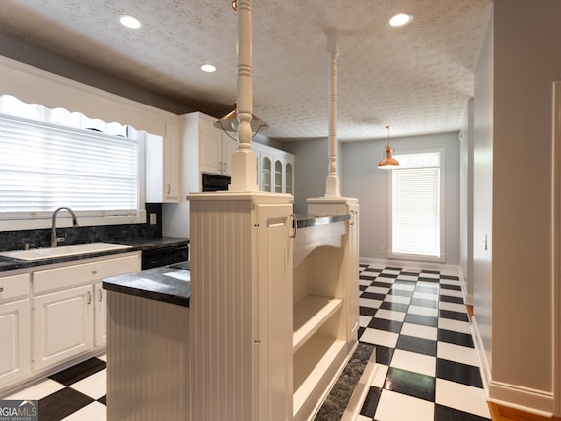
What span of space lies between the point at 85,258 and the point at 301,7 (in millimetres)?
2380

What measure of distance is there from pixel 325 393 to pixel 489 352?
1.22m

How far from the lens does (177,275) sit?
4.87 feet

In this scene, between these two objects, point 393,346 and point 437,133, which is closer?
point 393,346

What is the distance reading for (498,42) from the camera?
6.03 ft

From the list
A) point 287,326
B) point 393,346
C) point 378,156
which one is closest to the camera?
point 287,326

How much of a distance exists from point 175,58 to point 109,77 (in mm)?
852

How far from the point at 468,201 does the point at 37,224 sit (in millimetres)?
4517

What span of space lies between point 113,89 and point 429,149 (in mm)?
4961

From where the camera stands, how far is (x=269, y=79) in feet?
10.2

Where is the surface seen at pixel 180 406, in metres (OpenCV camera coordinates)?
(-0.39, 0.78, 1.22)

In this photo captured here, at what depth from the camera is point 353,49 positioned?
2.49 metres

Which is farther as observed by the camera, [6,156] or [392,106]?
[392,106]

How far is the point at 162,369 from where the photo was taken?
4.12 feet

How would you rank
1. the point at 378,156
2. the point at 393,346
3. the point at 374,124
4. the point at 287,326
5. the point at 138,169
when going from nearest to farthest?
the point at 287,326 → the point at 393,346 → the point at 138,169 → the point at 374,124 → the point at 378,156

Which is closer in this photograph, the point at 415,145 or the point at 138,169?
the point at 138,169

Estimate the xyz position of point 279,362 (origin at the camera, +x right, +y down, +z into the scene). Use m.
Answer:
(0.00, 0.58, 1.16)

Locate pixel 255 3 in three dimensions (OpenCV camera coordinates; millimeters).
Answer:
(-152, -1302, 1910)

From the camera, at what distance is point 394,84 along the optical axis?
319 cm

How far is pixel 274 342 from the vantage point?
3.64 ft

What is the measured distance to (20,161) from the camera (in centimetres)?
257

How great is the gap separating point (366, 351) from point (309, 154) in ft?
14.5

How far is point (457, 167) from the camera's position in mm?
5186
